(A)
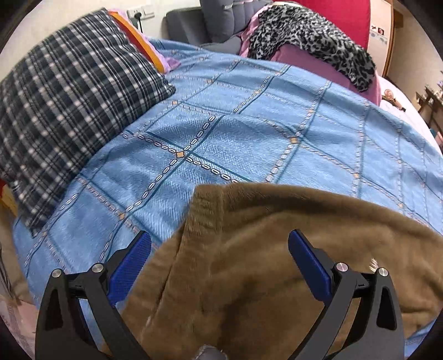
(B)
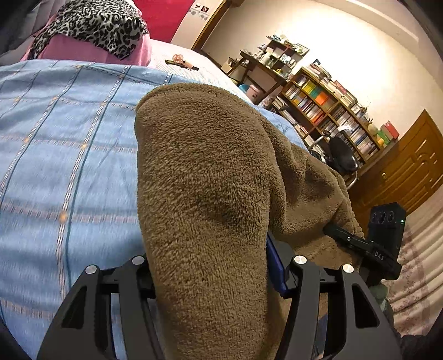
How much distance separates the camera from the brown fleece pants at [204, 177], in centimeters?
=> The brown fleece pants at [204, 177] sits about 7.6 cm away.
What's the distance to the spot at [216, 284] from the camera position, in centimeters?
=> 6.1 cm, roughly.
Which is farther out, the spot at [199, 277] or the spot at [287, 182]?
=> The spot at [287, 182] is further away.
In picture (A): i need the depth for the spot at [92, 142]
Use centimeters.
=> 23.9 cm from the camera.
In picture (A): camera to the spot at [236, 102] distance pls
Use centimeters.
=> Its depth is about 31.6 cm.
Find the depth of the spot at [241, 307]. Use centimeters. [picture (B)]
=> 6.0 cm from the camera.
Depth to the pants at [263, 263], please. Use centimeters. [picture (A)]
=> The pants at [263, 263] sits about 14.8 cm away.
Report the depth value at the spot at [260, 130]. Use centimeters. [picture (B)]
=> That's 10.3 cm.
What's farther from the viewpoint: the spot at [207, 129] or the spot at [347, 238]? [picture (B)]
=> My answer is the spot at [347, 238].
